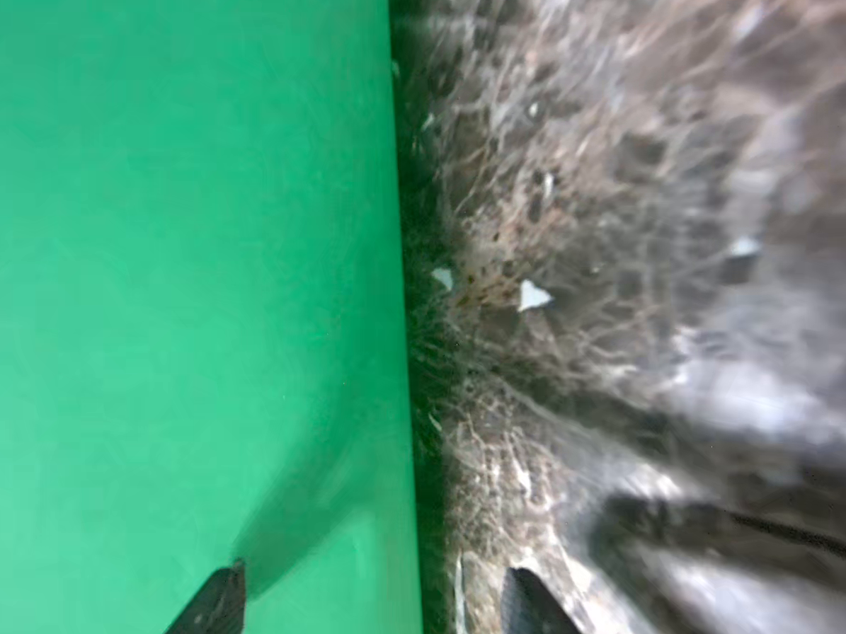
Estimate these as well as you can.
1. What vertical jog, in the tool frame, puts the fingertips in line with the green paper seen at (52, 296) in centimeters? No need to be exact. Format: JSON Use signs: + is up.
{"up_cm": 5}
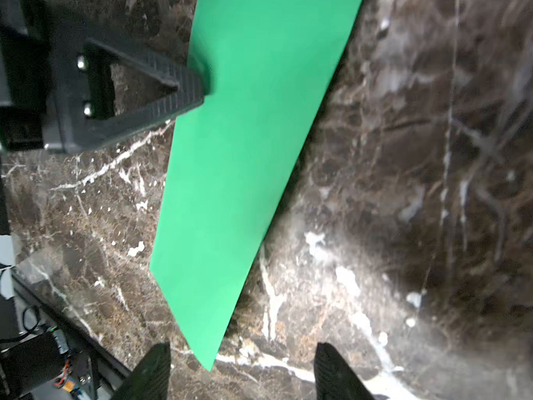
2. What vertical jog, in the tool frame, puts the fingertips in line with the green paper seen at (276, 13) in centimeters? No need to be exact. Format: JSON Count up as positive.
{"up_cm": 11}
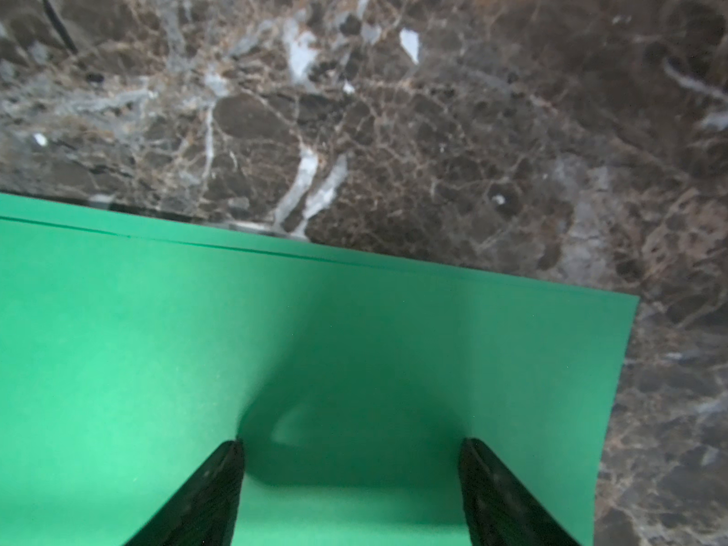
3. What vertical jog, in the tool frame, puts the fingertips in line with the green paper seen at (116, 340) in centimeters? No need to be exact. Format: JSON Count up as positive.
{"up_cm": 3}
